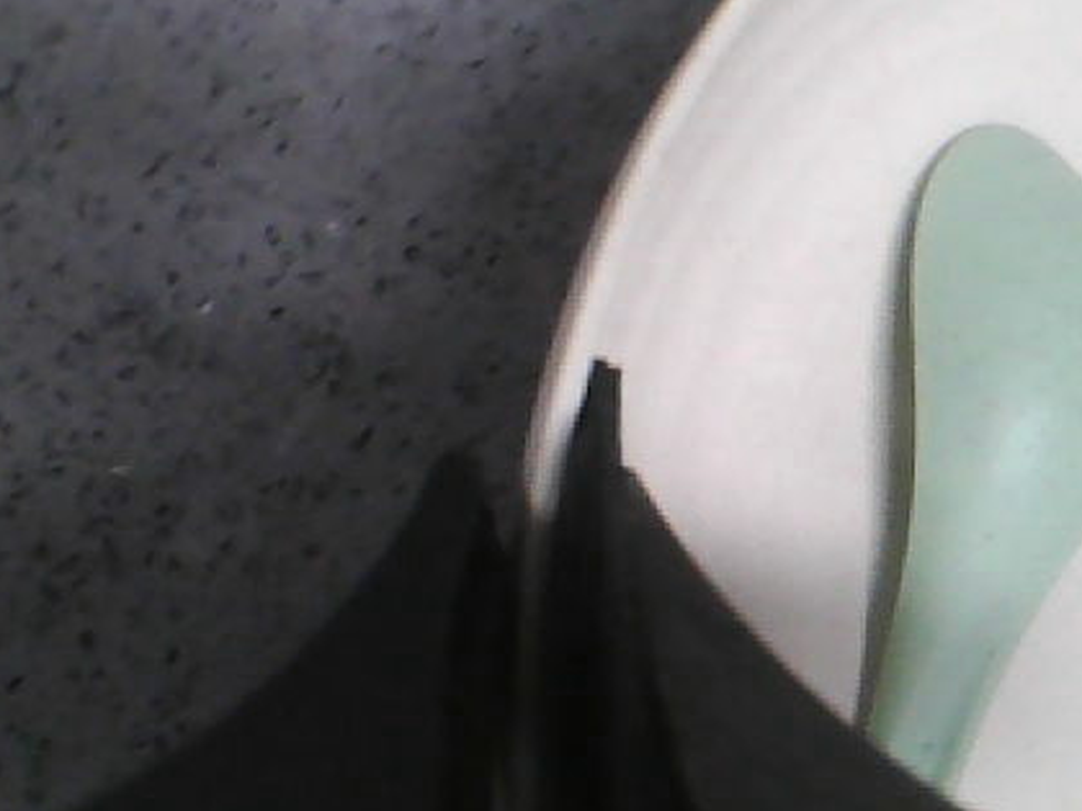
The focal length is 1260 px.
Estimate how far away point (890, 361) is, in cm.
18.2
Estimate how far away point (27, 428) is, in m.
0.16
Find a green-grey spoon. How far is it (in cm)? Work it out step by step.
Location: (1003, 431)
Endpoints: (980, 720), (1035, 141)
Span in the image = √((1035 - 980)² + (720 - 141)²) = 582 px
Real span ≈ 8.6 cm
Distance from the camera = focal length × real span / span in the image = 1260 × 8.6 / 582 = 18.6 cm
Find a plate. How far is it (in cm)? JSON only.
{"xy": [805, 222], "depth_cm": 17.4}
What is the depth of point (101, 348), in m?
0.16
